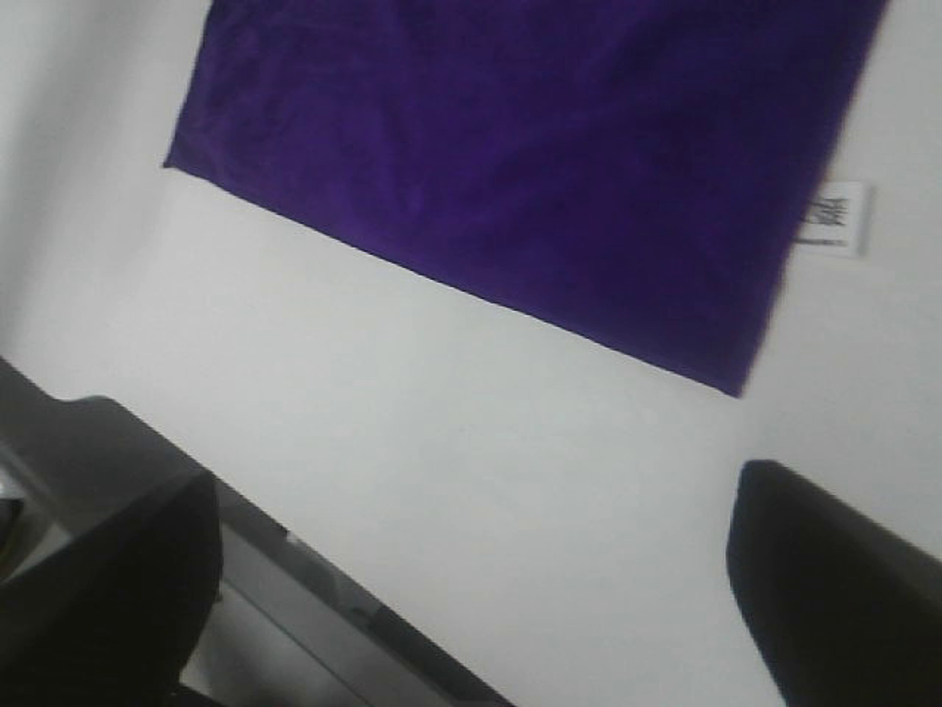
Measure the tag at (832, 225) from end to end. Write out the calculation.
Physical size ≈ 2.4 cm
Endpoints: (828, 253), (839, 182)
Size in the image = √((839 − 828)² + (253 − 182)²) = 72 px
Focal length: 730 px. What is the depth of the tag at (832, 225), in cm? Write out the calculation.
Distance from the camera = focal length × physical size / size in the image = 730 × 2.4 / 72 = 24.3 cm
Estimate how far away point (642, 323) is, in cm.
27.7
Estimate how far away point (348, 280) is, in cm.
34.8
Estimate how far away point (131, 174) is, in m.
0.446
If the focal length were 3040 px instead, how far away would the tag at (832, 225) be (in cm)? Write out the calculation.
Distance from the camera = focal length × physical size / size in the image = 3040 × 2.4 / 72 = 101.3 cm
